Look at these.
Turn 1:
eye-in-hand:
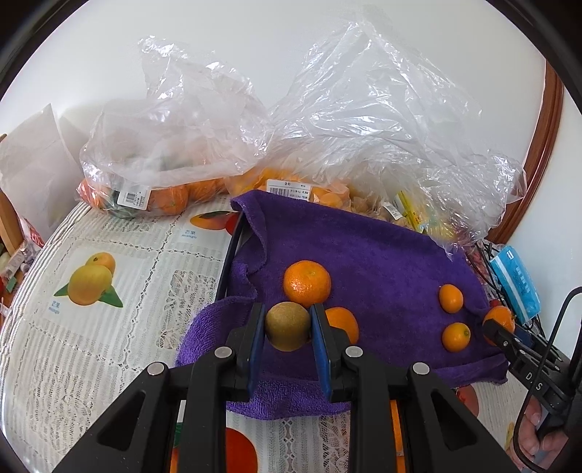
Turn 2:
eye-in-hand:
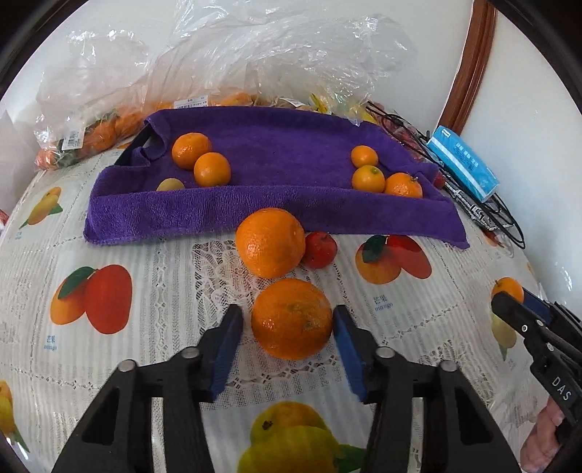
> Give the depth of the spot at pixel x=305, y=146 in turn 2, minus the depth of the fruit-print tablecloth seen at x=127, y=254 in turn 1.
0.083 metres
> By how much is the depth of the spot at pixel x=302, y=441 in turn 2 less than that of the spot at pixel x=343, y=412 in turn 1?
0.048 metres
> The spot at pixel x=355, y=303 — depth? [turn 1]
0.209 metres
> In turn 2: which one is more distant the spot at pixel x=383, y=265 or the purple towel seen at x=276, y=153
The purple towel seen at x=276, y=153
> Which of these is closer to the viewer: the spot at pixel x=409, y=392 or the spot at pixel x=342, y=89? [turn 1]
The spot at pixel x=409, y=392
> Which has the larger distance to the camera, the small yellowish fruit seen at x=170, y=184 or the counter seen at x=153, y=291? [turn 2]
The small yellowish fruit
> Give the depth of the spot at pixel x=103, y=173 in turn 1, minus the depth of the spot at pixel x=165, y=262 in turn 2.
0.028 metres
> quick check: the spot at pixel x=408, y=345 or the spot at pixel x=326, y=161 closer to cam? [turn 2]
The spot at pixel x=408, y=345
